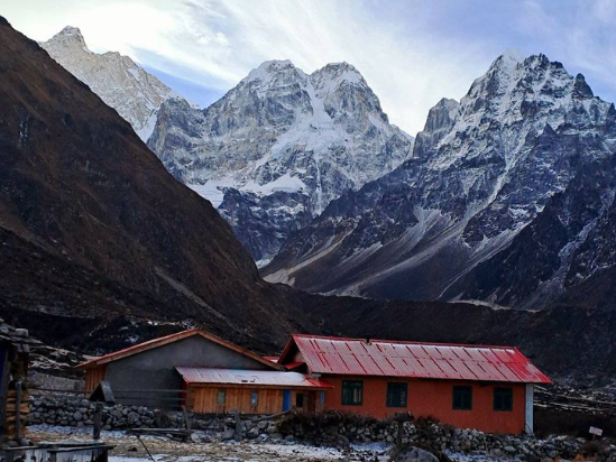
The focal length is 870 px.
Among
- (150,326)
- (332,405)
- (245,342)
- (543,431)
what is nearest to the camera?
(332,405)

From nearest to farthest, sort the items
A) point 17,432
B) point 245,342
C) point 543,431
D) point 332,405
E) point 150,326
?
point 17,432 → point 332,405 → point 543,431 → point 150,326 → point 245,342

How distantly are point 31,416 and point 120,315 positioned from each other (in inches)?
1516

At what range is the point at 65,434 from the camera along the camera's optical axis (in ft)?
83.0

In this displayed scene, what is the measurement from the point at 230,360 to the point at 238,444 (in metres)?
9.75

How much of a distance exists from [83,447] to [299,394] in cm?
1869

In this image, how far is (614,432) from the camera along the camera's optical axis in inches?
1759

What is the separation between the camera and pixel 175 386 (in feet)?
109

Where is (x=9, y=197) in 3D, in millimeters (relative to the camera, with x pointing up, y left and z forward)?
(3065, 27406, 81488)

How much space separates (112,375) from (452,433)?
12.7 m

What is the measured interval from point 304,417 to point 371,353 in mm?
9039

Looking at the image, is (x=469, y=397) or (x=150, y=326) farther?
(x=150, y=326)

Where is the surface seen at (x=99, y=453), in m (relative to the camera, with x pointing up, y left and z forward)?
(-4.01, 3.75, 15.95)

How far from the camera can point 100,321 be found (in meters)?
64.1

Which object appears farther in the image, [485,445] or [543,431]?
[543,431]

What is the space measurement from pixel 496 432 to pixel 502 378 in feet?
7.23

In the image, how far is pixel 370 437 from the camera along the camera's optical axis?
2876 centimetres

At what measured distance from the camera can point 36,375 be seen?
126ft

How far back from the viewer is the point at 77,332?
2462 inches

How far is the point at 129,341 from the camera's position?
61.6 meters

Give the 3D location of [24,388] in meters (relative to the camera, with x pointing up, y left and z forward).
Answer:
(-3.62, 6.50, 20.40)

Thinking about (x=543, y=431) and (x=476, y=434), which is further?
(x=543, y=431)

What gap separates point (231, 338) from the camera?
253 ft
